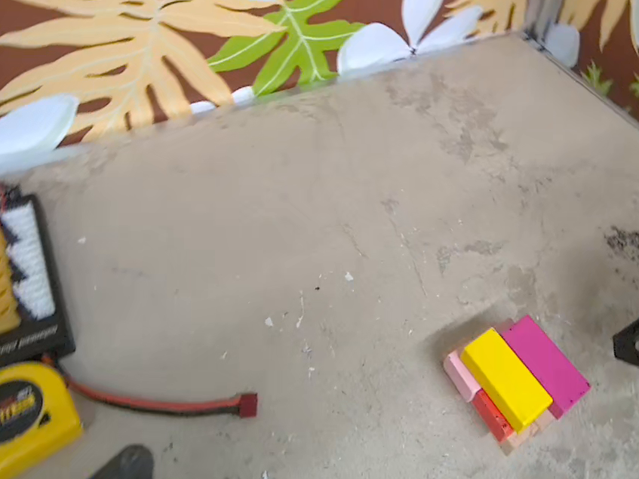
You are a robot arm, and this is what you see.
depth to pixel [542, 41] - 714 mm
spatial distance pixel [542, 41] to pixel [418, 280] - 501 mm
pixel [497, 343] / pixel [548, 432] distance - 72 mm
